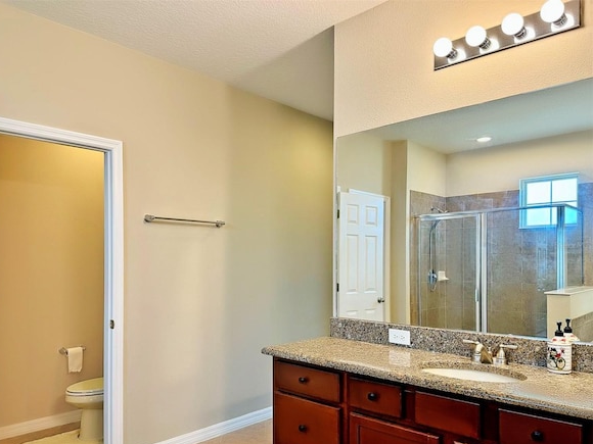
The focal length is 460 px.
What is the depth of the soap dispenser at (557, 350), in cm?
178.1
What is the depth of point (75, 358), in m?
3.67
